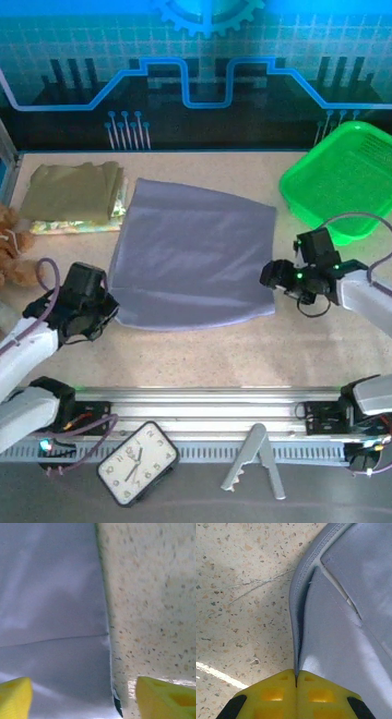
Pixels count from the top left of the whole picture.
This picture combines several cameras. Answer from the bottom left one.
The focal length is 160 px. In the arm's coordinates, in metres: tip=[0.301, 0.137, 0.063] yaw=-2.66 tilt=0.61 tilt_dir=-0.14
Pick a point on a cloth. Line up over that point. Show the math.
Cloth: pixel (30, 606)
Where the gripper would land: (112, 659)
Offset right in the image: about -0.090 m
Offset up in the image: about 0.044 m
Image right, in the arm's axes = (cos(yaw), sin(yaw)) = (cos(-2.66), sin(-2.66)) = (-0.886, -0.463)
Image up, in the arm's axes = (-sin(yaw), cos(yaw)) = (0.463, -0.886)
Move = offset right * image right + offset up * image up = -0.090 * (-0.886, -0.463) + 0.044 * (0.463, -0.886) = (0.100, 0.003) m
Goal = tip + move = (0.301, 0.137) + (0.100, 0.003) = (0.401, 0.140) m
Distance to move = sqrt(0.100^2 + 0.003^2) = 0.100 m
Lined up to begin with (within 0.02 m)? 0.100 >= 0.02, so no
